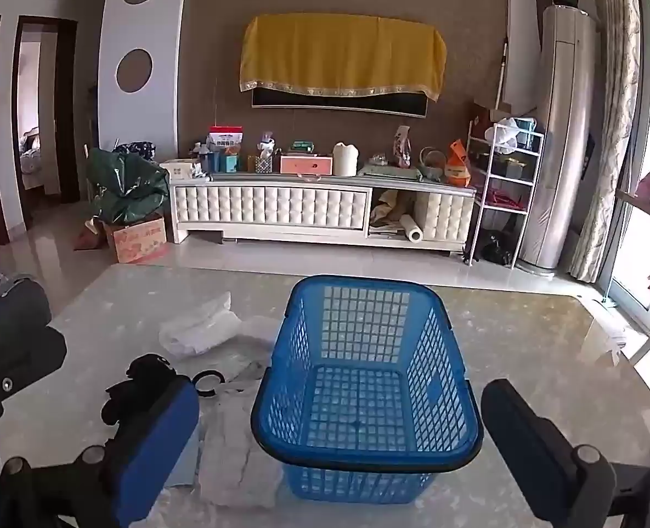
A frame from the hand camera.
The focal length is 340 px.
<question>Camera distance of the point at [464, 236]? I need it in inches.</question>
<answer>76.6</answer>
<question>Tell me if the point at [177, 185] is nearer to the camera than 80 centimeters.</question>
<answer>No</answer>
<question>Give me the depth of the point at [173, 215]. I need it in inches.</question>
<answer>71.4</answer>
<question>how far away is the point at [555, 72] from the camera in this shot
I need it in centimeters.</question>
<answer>141.2</answer>
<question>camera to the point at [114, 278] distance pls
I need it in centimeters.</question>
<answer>67.8</answer>
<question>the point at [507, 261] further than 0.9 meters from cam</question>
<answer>Yes</answer>
